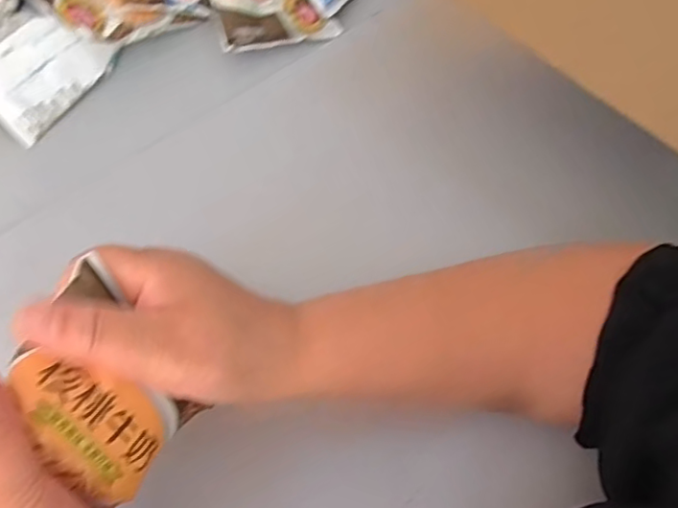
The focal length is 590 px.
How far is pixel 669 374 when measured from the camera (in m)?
0.259

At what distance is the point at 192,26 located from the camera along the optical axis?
50.0cm

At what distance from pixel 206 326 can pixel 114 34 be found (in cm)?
29.7

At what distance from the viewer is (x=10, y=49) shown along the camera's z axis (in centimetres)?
43.7

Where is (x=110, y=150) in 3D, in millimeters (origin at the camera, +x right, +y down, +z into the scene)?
(-181, -79, 469)

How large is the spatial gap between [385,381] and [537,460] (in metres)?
0.104

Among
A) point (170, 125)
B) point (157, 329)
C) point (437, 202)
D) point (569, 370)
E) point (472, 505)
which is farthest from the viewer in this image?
point (170, 125)

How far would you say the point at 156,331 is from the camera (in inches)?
9.43

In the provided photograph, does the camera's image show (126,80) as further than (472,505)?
Yes

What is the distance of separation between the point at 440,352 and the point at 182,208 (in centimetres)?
25.7

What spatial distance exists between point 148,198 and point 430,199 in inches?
8.49

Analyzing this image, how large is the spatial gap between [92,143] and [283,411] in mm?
276

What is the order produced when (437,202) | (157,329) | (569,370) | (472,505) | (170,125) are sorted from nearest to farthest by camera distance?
(157,329), (569,370), (472,505), (437,202), (170,125)

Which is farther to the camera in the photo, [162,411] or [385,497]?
[385,497]

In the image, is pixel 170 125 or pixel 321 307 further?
pixel 170 125

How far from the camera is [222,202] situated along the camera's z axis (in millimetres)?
465

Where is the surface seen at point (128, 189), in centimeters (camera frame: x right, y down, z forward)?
(-16.6, -4.8, 46.1)

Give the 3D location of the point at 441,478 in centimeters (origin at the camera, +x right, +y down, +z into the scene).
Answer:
(5.9, 13.0, 32.6)

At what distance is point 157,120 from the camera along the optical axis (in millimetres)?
484

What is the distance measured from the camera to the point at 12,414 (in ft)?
0.689

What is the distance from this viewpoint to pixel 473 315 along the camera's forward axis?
290 millimetres

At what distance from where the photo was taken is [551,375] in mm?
291
